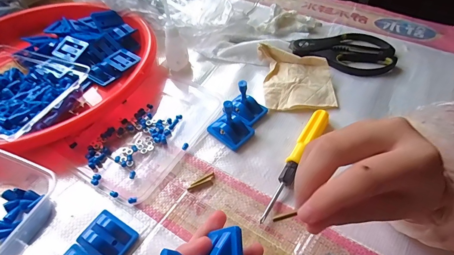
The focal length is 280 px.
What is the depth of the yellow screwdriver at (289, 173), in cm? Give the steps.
Opposite edges: (327, 112), (259, 220)
Actual span parallel to the image plane ≈ 12.7 cm
Apparent span = sqrt((327 - 259)^2 + (220 - 112)^2) = 128 px
Depth = focal length * actual span / apparent span = 280 * 12.7 / 128 = 27.8 cm
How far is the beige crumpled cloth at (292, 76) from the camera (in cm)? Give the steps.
Opposite edges: (263, 86), (333, 87)
Actual span parallel to the image plane ≈ 8.8 cm
Apparent span = sqrt((333 - 263)^2 + (87 - 86)^2) = 70 px
Depth = focal length * actual span / apparent span = 280 * 8.8 / 70 = 35.2 cm
